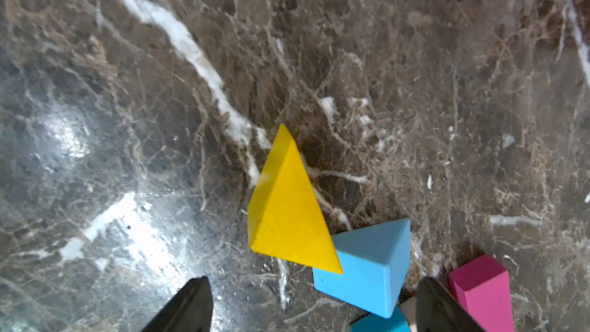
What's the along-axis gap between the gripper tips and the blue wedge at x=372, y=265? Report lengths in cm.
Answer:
2.2 cm
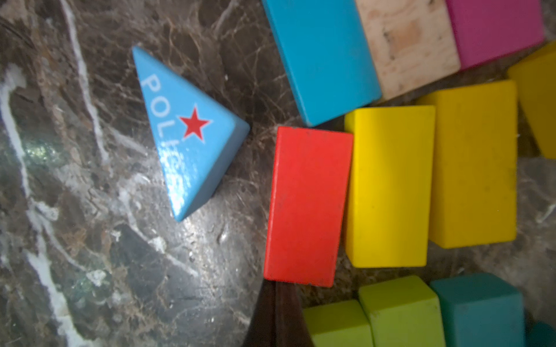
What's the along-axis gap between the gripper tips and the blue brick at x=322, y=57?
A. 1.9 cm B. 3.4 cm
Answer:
A. 1.9 cm
